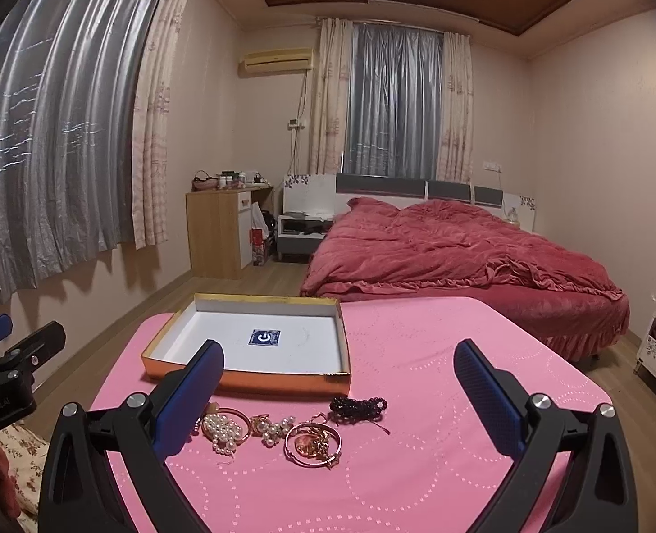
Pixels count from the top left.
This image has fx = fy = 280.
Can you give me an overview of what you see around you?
I'm in a bedroom, facing a pink table that holds an open, shallow box and a cluster of jewelry and beaded accessories. Behind it is a bed with rumpled red bedding, along with a wooden desk and silvery curtains. My dark gripper fingers are visible at the bottom of the view.
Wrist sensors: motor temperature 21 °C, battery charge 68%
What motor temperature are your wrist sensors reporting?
21 °C
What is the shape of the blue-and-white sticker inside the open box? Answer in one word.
Square
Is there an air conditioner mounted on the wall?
Yes, near the back corner.
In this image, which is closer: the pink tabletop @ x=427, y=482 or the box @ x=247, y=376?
the pink tabletop
